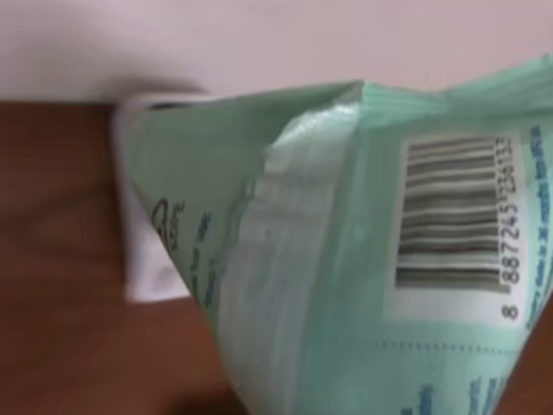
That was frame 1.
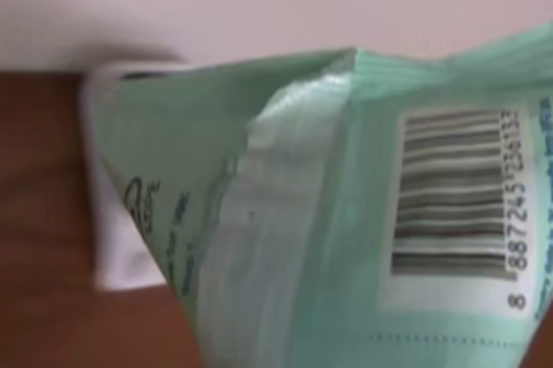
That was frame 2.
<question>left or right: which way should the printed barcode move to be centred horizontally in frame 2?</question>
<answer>left</answer>
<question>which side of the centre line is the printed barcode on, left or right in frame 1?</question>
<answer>right</answer>
